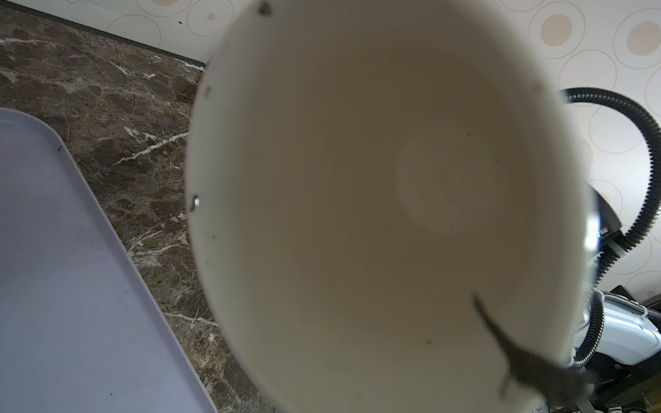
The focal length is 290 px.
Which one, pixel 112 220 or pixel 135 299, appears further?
pixel 112 220

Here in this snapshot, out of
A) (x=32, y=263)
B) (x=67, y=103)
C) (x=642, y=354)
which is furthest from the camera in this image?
(x=67, y=103)

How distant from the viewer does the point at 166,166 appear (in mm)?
464

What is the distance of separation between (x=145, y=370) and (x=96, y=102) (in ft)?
1.095

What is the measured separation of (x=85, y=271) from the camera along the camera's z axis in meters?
0.315

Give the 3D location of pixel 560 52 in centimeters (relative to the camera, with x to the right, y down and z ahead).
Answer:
(47.6, -29.8, 54.0)

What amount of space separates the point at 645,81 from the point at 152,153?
893 mm

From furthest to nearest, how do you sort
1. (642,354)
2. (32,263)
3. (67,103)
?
(67,103) > (642,354) > (32,263)

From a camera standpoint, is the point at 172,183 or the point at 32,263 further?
the point at 172,183

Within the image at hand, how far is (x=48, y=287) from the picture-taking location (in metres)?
0.288

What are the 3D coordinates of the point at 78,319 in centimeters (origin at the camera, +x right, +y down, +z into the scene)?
(-22.2, 9.3, 29.3)

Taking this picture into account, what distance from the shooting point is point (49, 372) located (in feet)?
0.865

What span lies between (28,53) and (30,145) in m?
0.140

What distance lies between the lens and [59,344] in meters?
0.275

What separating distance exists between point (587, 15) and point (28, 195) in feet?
2.926

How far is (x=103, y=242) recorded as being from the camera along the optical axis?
34.0cm

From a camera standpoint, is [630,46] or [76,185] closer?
[76,185]

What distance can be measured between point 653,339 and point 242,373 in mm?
491

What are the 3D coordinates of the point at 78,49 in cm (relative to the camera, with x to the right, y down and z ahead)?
(-35.7, -21.3, 44.7)

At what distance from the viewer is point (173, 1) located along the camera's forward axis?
21.96 inches

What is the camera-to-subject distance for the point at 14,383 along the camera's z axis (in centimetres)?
24.7

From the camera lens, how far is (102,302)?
0.313 meters

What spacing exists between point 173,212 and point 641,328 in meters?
0.599
